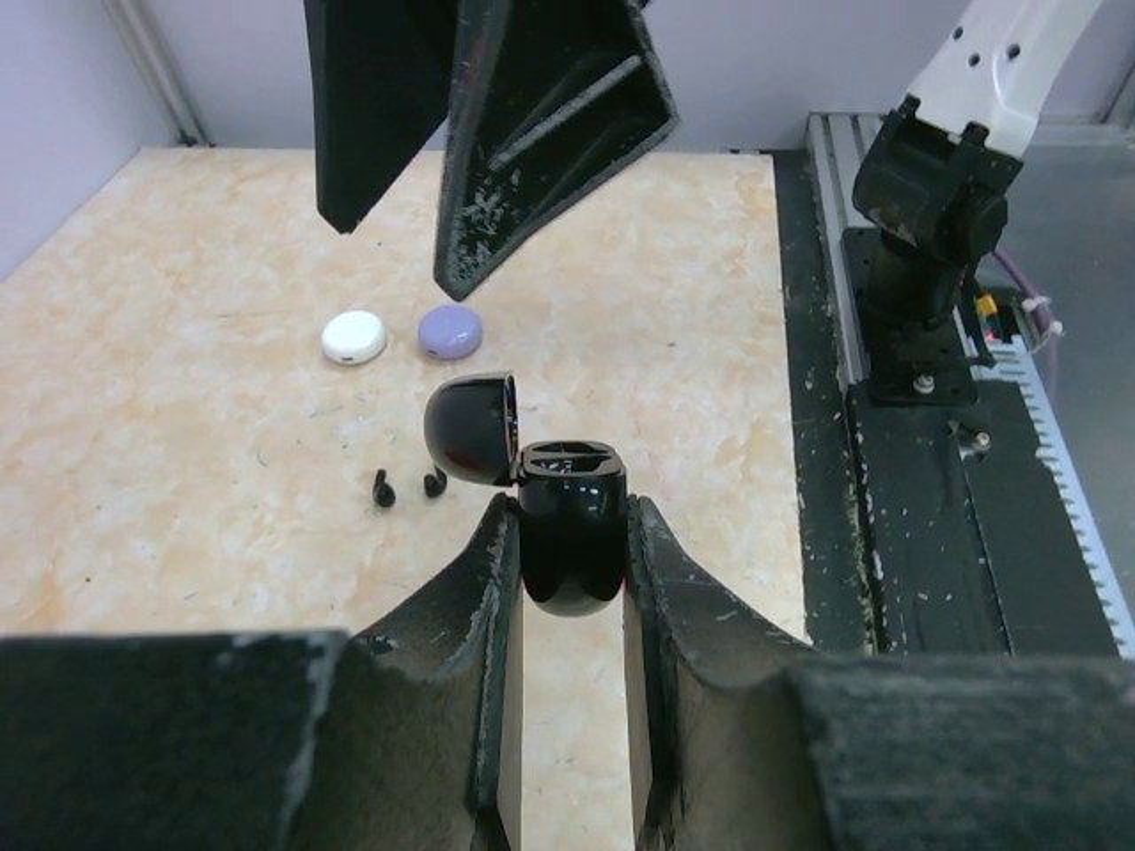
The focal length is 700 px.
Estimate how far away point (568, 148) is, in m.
0.189
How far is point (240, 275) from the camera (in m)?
0.616
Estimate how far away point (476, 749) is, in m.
0.087
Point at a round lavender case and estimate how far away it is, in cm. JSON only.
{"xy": [451, 332], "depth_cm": 52.5}
